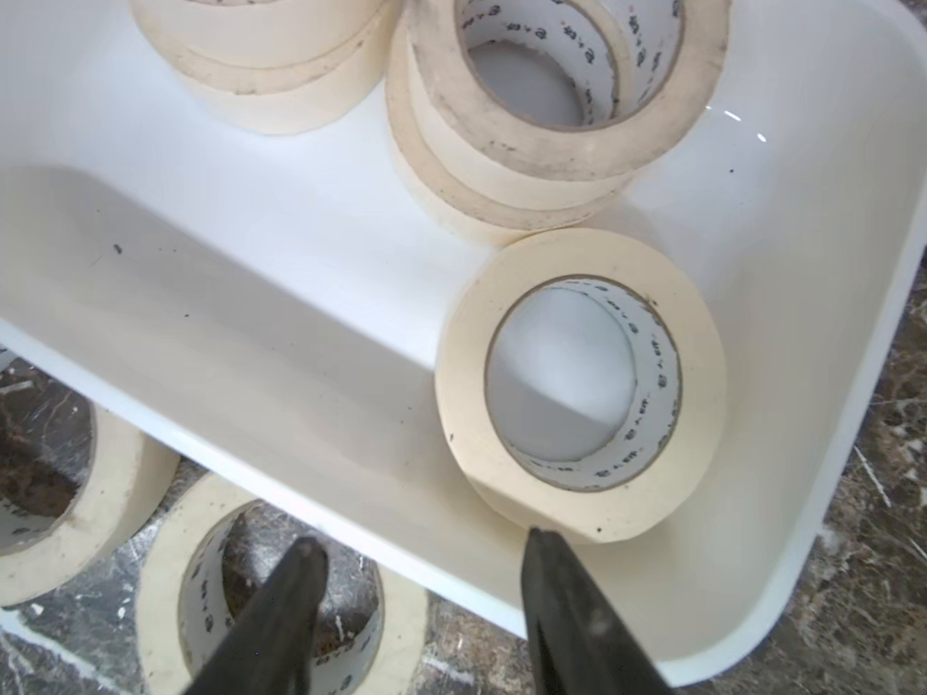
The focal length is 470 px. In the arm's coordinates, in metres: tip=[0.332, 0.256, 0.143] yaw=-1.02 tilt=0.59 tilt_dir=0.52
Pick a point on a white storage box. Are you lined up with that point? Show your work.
White storage box: at (221, 275)
Going straight down, the gripper lands at: (422, 445)
Gap right in the picture ~ -0.098 m
Gap up in the picture ~ 0.073 m
Picture right, in the arm's axes = (cos(yaw), sin(yaw)) = (cos(-1.02), sin(-1.02)) = (0.523, -0.852)
Picture up, in the arm's axes = (-sin(yaw), cos(yaw)) = (0.852, 0.523)
Move = gap right * picture right + gap up * picture up = -0.098 * (0.523, -0.852) + 0.073 * (0.852, 0.523) = (0.011, 0.122) m
Goal = tip + move = (0.332, 0.256) + (0.011, 0.122) = (0.343, 0.378) m
Length of the move = sqrt(0.011**2 + 0.122**2) = 0.122 m
Lined up (within 0.02 m)? 0.122 >= 0.02, so no
